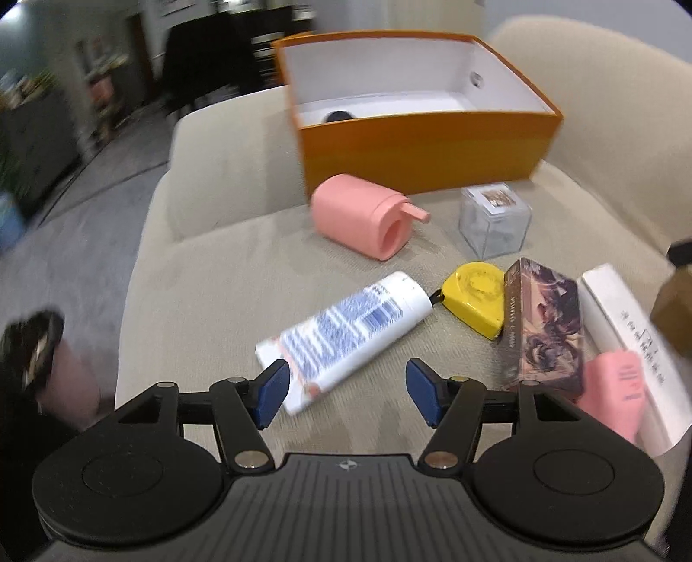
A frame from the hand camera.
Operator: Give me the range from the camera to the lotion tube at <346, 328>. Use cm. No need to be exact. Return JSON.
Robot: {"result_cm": 20}
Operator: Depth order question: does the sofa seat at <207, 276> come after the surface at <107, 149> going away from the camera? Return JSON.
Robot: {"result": false}
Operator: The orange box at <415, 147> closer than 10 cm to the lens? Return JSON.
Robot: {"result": false}
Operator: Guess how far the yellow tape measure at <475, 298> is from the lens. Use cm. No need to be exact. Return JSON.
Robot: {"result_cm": 21}
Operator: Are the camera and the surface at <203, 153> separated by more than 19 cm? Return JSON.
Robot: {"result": true}
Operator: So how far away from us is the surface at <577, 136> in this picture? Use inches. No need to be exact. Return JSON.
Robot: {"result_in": 15}
